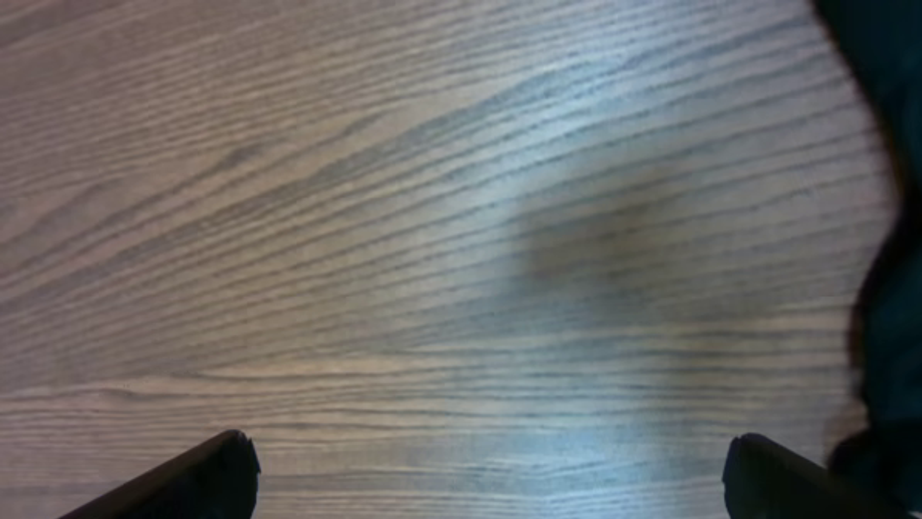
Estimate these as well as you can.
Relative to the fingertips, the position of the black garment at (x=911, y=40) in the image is higher.
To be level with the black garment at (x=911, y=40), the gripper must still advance 5.1 inches.
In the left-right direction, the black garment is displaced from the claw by 6.0 inches right.
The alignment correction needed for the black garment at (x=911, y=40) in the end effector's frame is 6.0 inches right and 2.9 inches up.
